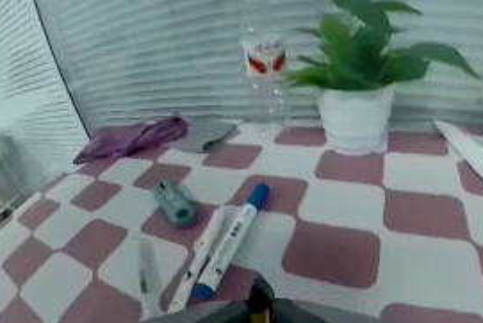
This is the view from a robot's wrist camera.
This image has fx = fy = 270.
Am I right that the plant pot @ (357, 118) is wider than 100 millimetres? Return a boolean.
false
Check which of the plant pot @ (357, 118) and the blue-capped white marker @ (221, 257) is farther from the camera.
the plant pot
